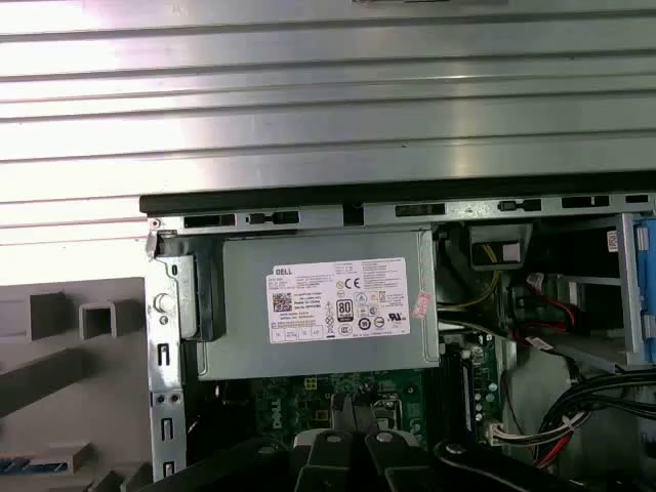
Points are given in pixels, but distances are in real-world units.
Going straight from point 138,113 to point 614,352 covers 42.6 centimeters.
Going straight from point 323,81 to point 229,154 covers 11.3 centimeters.
Going straight from point 88,339 to point 511,396 covers 38.0 centimeters.
When point 88,339 and point 614,352 are compared by camera distance, the farther is point 88,339.
The camera depth at point 323,81 is 38.5 centimeters.
Point 511,396 sits 37.8 centimeters from the camera.
